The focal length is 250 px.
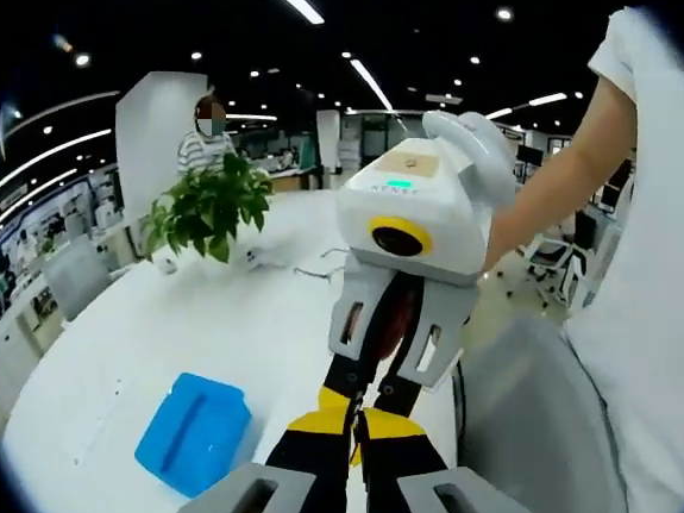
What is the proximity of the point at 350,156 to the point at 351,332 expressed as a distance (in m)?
6.203

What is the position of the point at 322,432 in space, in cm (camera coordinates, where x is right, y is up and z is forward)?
(-0.8, -6.3, 7.4)

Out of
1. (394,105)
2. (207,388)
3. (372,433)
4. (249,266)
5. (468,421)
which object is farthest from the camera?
(394,105)

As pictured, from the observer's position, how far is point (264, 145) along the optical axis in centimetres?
515.1

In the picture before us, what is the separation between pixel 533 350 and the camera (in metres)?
0.217

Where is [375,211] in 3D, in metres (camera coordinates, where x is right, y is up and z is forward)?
(0.012, 0.017, 0.091)

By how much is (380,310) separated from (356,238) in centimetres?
4.9

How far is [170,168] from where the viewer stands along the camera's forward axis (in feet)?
6.994

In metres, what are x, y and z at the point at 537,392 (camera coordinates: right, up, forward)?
(0.215, -0.144, 0.184)

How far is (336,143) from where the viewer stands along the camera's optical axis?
5707 mm

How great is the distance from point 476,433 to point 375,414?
254mm

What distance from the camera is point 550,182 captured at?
6.35 inches

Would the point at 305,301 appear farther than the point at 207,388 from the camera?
Yes

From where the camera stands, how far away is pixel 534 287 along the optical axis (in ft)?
5.382

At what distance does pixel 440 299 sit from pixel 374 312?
0.038 m

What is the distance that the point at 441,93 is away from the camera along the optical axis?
14.075ft

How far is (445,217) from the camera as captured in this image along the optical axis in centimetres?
7.9

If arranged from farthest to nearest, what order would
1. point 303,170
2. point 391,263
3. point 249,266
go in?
point 303,170 → point 249,266 → point 391,263

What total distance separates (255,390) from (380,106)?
6.178 metres

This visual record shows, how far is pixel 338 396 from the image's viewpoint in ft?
0.416

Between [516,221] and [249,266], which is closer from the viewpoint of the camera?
[516,221]

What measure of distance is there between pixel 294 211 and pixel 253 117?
15.999 ft

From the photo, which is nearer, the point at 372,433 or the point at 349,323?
the point at 372,433
